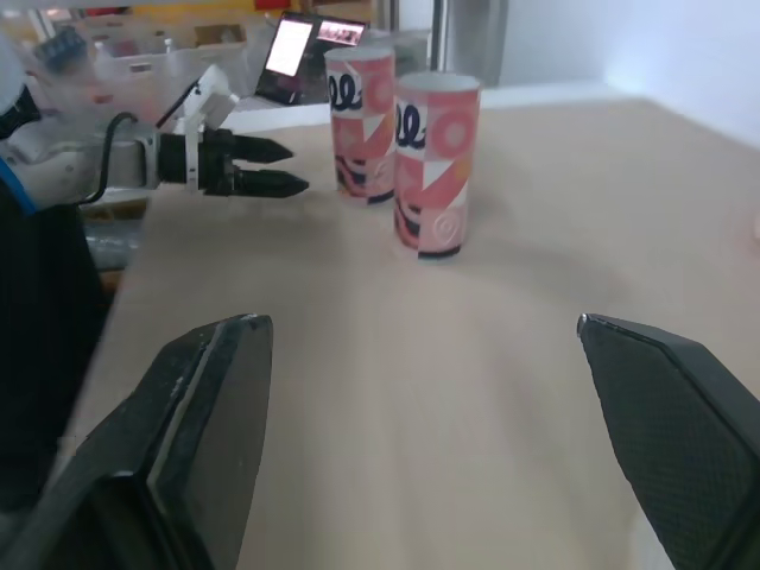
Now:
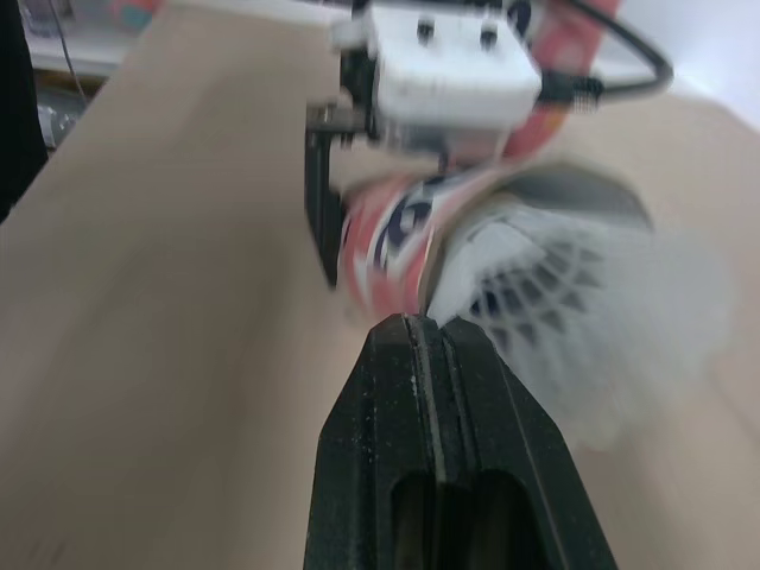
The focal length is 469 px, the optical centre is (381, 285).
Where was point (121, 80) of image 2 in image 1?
[157, 213]
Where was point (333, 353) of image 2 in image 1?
[333, 364]
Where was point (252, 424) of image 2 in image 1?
[287, 417]
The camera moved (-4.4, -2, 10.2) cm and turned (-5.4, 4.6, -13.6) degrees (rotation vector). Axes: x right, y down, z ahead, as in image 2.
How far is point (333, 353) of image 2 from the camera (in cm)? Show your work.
Same point in image 1: (333, 364)
Lens distortion: small
Without the rotation = (333, 364) rotated by (5.4, -4.6, 13.6) degrees = (283, 302)
Shift in y = 302 - 353 = -51 px
Pixels from centre = 302 - 285 = 17 px
Depth = (focal length * move down - pixels from centre * move ahead) / shift = (469 * (-2) - 17 * 10.2) / (-51) = (-938 - 173.4) / (-51) = -1111.4 / (-51) = 21.8 cm
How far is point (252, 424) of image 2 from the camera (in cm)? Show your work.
Same point in image 1: (287, 417)
Lens distortion: small
Without the rotation = (287, 417) rotated by (5.4, -4.6, 13.6) degrees = (226, 343)
Shift in y = 343 - 424 = -81 px
Pixels from centre = 343 - 285 = 58 px
Depth = (focal length * move down - pixels from centre * move ahead) / shift = (469 * (-2) - 58 * 10.2) / (-81) = (-938 - 591.6) / (-81) = -1529.6 / (-81) = 18.9 cm
